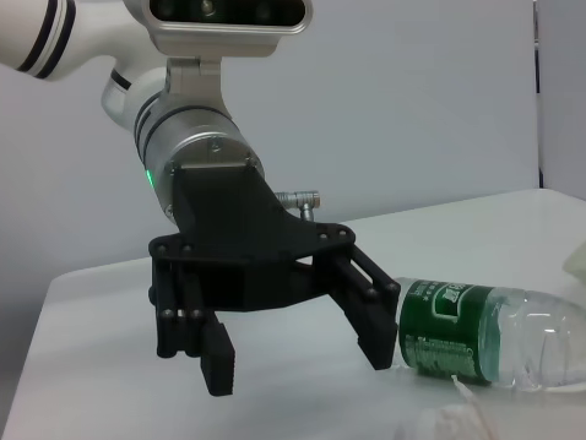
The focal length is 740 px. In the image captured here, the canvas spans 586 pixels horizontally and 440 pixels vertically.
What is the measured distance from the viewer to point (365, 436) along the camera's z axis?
0.433 m

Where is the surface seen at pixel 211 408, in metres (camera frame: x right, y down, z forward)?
(-0.053, 0.123, 0.490)

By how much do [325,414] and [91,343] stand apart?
0.807 feet

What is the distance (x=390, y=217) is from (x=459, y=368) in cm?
43.2

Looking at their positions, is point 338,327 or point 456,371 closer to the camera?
point 456,371

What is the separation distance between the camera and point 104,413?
0.503 meters

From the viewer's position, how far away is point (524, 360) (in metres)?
0.440

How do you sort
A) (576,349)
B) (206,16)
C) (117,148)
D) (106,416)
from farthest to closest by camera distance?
(117,148) → (106,416) → (576,349) → (206,16)

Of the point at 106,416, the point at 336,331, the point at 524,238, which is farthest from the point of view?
the point at 524,238

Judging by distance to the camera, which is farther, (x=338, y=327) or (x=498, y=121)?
(x=498, y=121)

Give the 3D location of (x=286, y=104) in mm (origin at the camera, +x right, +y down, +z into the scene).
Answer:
(-8, -134, 864)

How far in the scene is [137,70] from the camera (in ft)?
1.618

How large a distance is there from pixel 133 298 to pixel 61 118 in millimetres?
231

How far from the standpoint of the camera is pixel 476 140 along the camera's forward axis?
90.7cm

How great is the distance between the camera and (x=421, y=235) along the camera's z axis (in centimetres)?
79.7

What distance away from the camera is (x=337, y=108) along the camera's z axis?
2.865 feet

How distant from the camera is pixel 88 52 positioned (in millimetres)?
470

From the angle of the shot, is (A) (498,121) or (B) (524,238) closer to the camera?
(B) (524,238)

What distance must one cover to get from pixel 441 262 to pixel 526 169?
0.945 feet

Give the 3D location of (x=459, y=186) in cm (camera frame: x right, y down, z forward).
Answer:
(20.7, -4.1, 91.9)

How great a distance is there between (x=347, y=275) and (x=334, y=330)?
0.829 feet

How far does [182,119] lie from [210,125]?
1.8 cm

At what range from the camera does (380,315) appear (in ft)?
1.084
